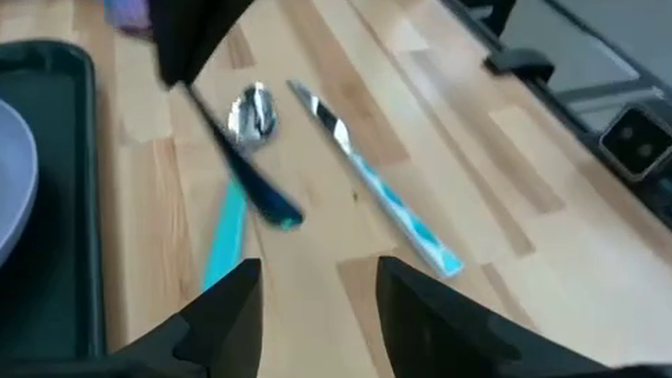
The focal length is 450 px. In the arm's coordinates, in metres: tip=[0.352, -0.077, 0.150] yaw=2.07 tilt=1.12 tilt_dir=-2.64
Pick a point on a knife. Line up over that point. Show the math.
Knife: at (435, 251)
Spot straight below the gripper: below the picture
Offset right in the picture ≈ 0.085 m
Offset up in the picture ≈ 0.112 m
Picture right, in the arm's axes = (cos(yaw), sin(yaw)) = (cos(2.07), sin(2.07)) = (-0.479, 0.878)
Picture up, in the arm's axes = (-sin(yaw), cos(yaw)) = (-0.878, -0.479)
Move = offset right × picture right + offset up × picture up = 0.085 × (-0.479, 0.878) + 0.112 × (-0.878, -0.479) = (-0.139, 0.021) m
Target = tip + move = (0.352, -0.077) + (-0.139, 0.021) = (0.213, -0.056) m
Distance to move = √((-0.139)² + 0.021²) = 0.141 m
Lined up already (within 0.02 m)? 0.141 ≥ 0.02, so no
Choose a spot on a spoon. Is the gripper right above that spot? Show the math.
Spoon: at (254, 113)
Spot straight below the gripper: below the picture
Offset right in the picture ≈ -0.036 m
Offset up in the picture ≈ 0.239 m
Picture right, in the arm's axes = (cos(yaw), sin(yaw)) = (cos(2.07), sin(2.07)) = (-0.479, 0.878)
Picture up, in the arm's axes = (-sin(yaw), cos(yaw)) = (-0.878, -0.479)
Move = offset right × picture right + offset up × picture up = -0.036 × (-0.479, 0.878) + 0.239 × (-0.878, -0.479) = (-0.193, -0.146) m
Target = tip + move = (0.352, -0.077) + (-0.193, -0.146) = (0.159, -0.223) m
Distance to move = √((-0.193)² + (-0.146)²) = 0.242 m
Lined up (within 0.02 m)? 0.242 ≥ 0.02, so no
